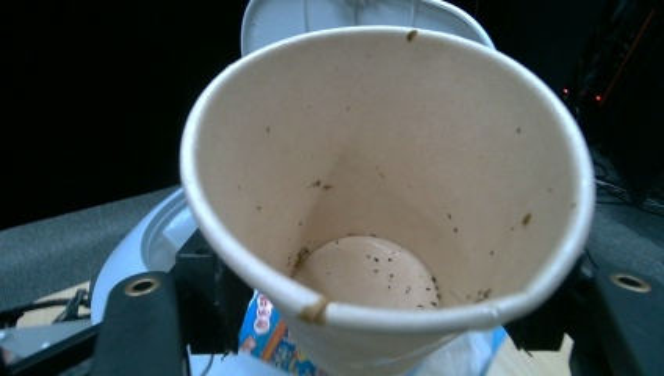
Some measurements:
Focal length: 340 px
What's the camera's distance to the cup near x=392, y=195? Around 0.146 m.
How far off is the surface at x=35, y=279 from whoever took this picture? Depth: 1.196 m.
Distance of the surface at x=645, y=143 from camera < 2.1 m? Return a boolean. True
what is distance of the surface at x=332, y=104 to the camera The camera is 0.108 m from the surface at x=332, y=104.
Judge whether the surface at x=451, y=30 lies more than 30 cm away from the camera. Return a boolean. False
